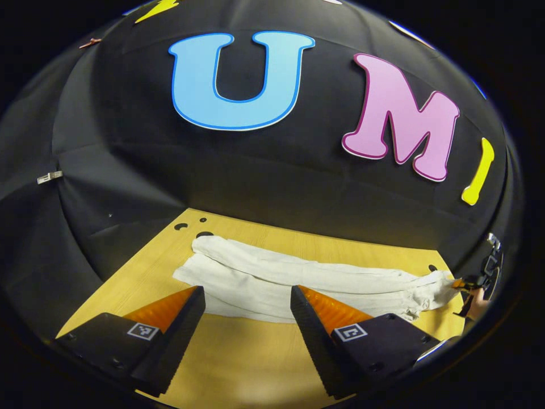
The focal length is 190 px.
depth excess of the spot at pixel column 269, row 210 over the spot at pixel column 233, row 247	3.4 inches.
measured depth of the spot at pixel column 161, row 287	12.2 inches.
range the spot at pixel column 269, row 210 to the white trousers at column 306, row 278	9.7 inches.
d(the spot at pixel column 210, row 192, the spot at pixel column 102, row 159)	16.8 inches.
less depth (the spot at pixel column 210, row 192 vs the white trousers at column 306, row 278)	The white trousers at column 306, row 278.
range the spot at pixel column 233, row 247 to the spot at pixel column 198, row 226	6.7 inches.
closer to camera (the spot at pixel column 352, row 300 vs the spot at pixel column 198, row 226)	The spot at pixel column 352, row 300.
